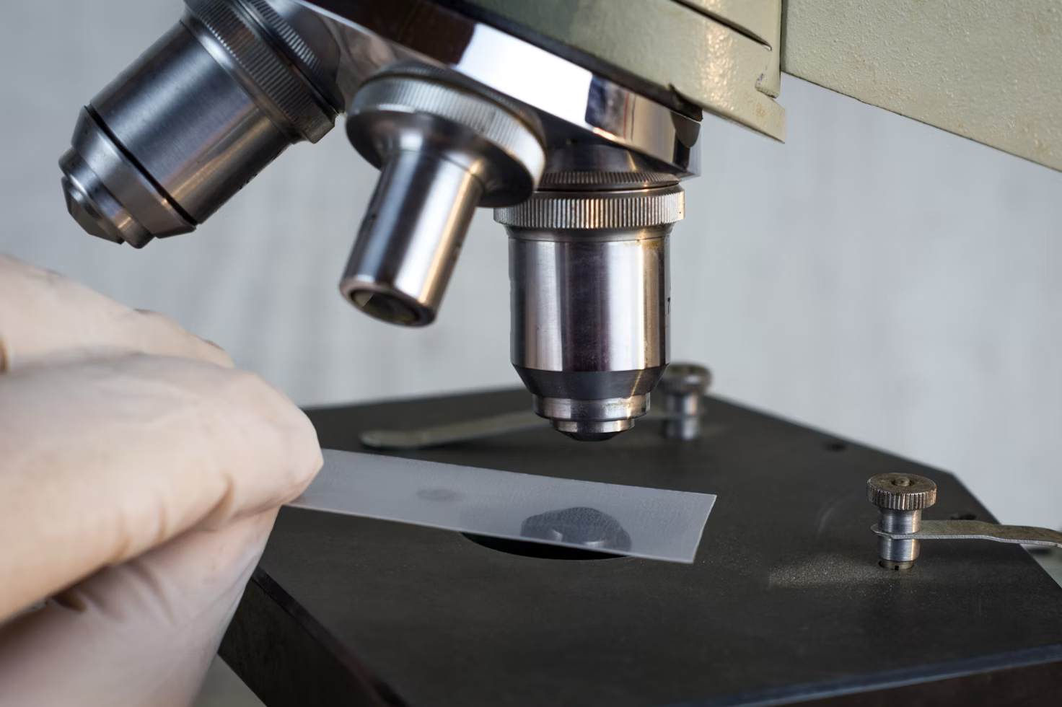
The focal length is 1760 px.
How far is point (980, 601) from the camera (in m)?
0.22
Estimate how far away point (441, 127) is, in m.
0.19
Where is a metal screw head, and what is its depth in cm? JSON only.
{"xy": [900, 492], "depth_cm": 22.5}
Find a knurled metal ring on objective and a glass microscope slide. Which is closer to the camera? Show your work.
Knurled metal ring on objective: at (460, 115), depth ≈ 18.9 cm
Glass microscope slide: at (511, 506), depth ≈ 23.4 cm
Comparison: 18.9 < 23.4
Answer: knurled metal ring on objective
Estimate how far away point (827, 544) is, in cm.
23.6
